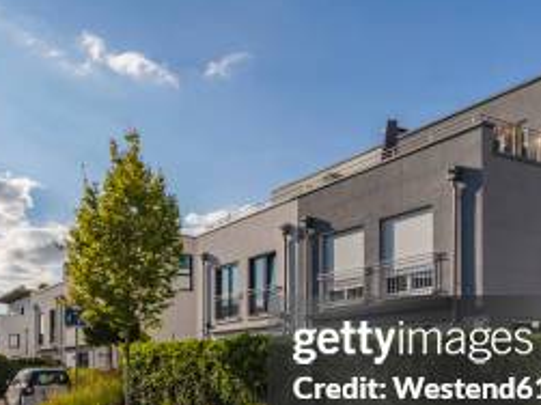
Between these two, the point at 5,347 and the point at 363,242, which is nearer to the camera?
the point at 363,242

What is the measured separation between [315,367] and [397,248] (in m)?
8.49

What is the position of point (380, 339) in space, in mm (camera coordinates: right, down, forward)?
(1820, 2318, 14045)

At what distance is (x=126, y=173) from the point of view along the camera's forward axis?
19.6m

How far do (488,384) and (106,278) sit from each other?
367 inches

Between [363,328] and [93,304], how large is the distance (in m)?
7.83

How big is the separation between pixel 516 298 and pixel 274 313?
27.7 feet

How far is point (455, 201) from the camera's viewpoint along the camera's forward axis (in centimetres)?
2023

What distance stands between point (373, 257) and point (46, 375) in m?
10.9

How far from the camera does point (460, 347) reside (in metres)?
13.9

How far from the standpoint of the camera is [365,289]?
2259 centimetres

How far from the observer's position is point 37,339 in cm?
5552

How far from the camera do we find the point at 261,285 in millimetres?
27756

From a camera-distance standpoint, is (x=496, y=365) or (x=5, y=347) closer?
(x=496, y=365)

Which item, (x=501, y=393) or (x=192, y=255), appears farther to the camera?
(x=192, y=255)

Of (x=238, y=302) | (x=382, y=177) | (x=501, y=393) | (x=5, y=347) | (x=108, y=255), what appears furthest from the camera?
(x=5, y=347)

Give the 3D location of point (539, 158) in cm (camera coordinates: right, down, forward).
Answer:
(681, -109, 2232)

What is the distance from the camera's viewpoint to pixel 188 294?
33.1 metres

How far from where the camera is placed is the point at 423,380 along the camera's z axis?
45.1ft

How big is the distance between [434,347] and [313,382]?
207 centimetres

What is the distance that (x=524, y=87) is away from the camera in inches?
969

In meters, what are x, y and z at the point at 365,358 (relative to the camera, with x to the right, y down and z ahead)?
(1.57, 2.65, 14.03)

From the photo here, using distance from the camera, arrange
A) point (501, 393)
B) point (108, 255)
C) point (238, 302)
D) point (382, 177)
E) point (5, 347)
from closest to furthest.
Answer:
1. point (501, 393)
2. point (108, 255)
3. point (382, 177)
4. point (238, 302)
5. point (5, 347)
